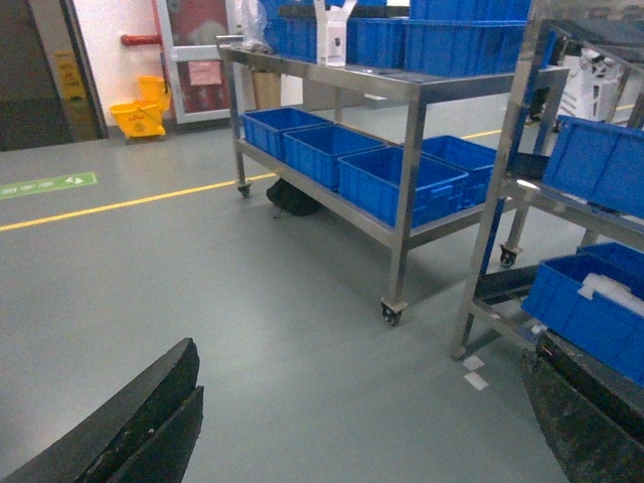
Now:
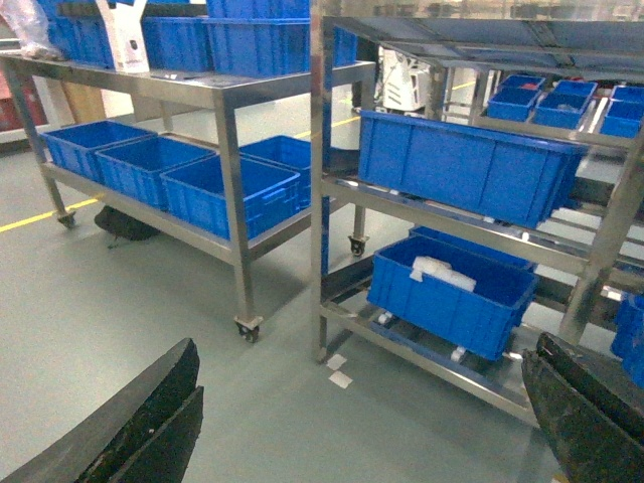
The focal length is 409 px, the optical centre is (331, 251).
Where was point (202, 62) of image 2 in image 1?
[394, 60]
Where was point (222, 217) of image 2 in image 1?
[390, 204]
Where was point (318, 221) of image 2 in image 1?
[489, 220]
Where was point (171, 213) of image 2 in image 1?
[340, 194]
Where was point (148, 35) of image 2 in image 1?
[348, 34]
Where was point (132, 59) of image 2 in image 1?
[333, 55]
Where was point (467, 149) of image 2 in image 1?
out of view
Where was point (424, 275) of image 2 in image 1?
[595, 293]
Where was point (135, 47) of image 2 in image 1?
[338, 44]
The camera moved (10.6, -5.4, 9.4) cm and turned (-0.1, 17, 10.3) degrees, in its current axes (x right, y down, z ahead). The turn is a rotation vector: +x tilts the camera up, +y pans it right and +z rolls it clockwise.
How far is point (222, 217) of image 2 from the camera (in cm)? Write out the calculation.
In image 1: (390, 204)
Lens distortion: small
Corrected for the turn = (390, 204) rotated by (0.1, -17, -10.3) degrees = (259, 204)
Disparity in x = 259 − 222 = 37 px
Pixels from centre = 259 − 331 = -72 px
Depth = (focal length × move right − pixels from centre × move ahead) / disparity = (409 × 10.6 − (-72) × 9.4) / 37 = (4335.4 − (-676.8)) / 37 = 5012.2 / 37 = 135.5 cm
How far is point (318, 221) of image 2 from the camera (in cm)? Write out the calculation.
In image 1: (489, 220)
Lens distortion: small
Corrected for the turn = (489, 220) rotated by (0.1, -17, -10.3) degrees = (354, 206)
Disparity in x = 354 − 318 = 36 px
Pixels from centre = 354 − 331 = 23 px
Depth = (focal length × move right − pixels from centre × move ahead) / disparity = (409 × 10.6 − 23 × 9.4) / 36 = (4335.4 − 216.2) / 36 = 4119.2 / 36 = 114.4 cm
